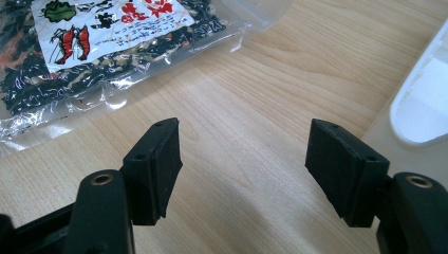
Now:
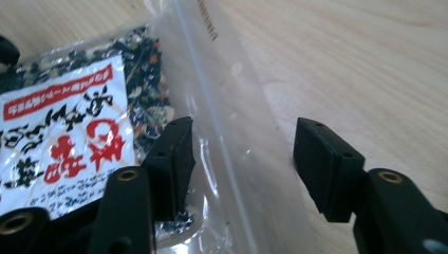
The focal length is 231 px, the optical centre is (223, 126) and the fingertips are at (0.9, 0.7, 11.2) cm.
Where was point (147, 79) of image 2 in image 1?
out of view
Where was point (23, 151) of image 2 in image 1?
[100, 11]
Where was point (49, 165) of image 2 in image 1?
[122, 16]
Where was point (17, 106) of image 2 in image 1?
out of view
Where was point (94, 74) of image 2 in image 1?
out of view
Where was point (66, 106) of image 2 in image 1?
out of view
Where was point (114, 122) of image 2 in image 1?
out of view
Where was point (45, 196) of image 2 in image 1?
[126, 28]
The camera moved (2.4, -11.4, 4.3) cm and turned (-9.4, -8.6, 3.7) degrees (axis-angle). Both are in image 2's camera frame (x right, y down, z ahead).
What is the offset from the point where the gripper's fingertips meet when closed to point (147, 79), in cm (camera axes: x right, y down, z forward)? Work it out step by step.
Match in image 1: out of view, so can't triangulate
Estimated depth ≈ 14.4 cm
Right of the camera = (x - centre x) · depth / focal length = (147 - 223) · 14.4 / 231 = -4.7 cm
Down from the camera = (y - centre y) · depth / focal length = (79 - 126) · 14.4 / 231 = -2.9 cm
From the fingertips = (right, down, depth) - fingertips = (-4.7, -2.9, 14.4) - (0.9, 0.7, 11.2) = (-5.6, -3.6, 3.2) cm
Would the fingertips close on that exact spot? no
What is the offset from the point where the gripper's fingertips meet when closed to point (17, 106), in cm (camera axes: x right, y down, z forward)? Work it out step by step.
Match in image 1: out of view, so can't triangulate
Estimated depth ≈ 14.8 cm
Right of the camera ≈ -13.4 cm
Down from the camera ≈ -1.3 cm
From the fingertips = (right, down, depth) - fingertips = (-13.4, -1.3, 14.8) - (0.9, 0.7, 11.2) = (-14.3, -2.0, 3.6) cm
Would the fingertips close on that exact spot? no
